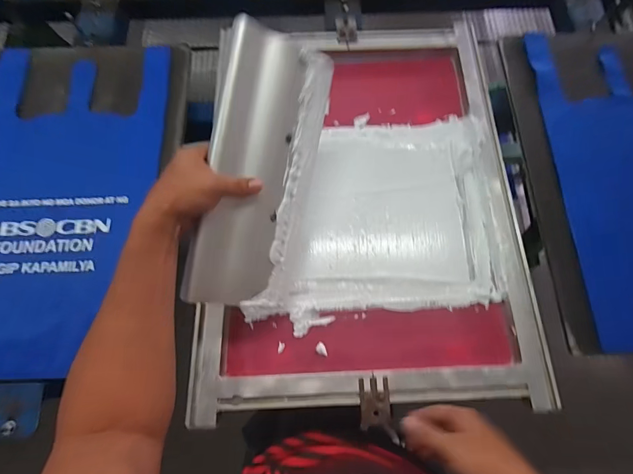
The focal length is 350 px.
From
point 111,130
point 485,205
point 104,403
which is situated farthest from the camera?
point 111,130

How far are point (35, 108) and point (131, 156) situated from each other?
0.198m

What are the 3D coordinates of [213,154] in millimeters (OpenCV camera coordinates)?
(-117, -95, 412)

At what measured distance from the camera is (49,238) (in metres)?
0.599

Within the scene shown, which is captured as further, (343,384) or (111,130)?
(111,130)

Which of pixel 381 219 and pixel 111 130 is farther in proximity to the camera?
pixel 111 130

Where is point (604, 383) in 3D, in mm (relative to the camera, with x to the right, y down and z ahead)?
(1406, 715, 1660)

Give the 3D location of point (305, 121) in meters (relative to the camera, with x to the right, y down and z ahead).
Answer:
(-0.012, -0.151, 0.464)

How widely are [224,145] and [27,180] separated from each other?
428mm

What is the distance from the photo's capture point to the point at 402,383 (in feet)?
1.523

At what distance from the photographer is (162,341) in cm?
35.2

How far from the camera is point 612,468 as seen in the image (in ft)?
5.375

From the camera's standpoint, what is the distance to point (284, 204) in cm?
46.1

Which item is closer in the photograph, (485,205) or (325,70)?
(325,70)

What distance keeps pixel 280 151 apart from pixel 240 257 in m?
0.140

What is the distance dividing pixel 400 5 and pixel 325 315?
682 millimetres

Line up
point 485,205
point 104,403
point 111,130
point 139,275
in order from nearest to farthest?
point 104,403 < point 139,275 < point 485,205 < point 111,130

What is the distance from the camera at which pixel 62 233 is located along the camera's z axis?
23.71 inches

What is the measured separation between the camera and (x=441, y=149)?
60.4 centimetres

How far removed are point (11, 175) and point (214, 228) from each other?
44.4 centimetres

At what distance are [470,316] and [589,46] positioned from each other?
2.040ft

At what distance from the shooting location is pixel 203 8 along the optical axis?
0.768 metres

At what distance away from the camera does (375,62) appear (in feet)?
2.145
